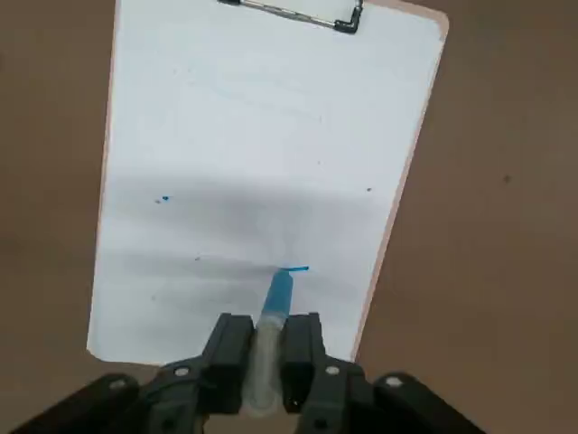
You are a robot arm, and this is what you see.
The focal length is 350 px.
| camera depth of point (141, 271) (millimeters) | 272 |
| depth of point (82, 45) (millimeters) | 230 |
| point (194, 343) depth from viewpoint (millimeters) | 291 |
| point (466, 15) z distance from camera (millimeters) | 245 |
